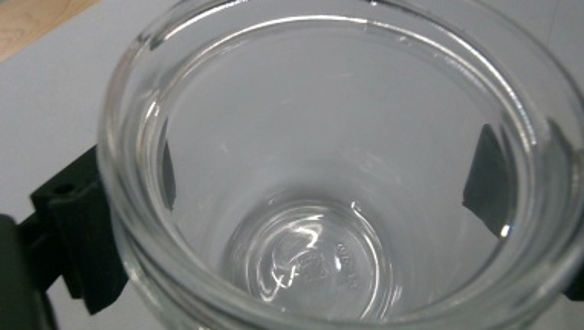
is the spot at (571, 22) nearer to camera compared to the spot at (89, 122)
Nope

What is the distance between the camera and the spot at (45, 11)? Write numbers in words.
Two hundred sixty-five millimetres

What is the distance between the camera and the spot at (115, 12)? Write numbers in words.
Two hundred forty millimetres

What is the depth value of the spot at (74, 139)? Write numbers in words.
One hundred eighty millimetres

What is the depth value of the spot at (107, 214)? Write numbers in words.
Seventy millimetres

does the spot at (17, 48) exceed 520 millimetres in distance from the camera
Nope

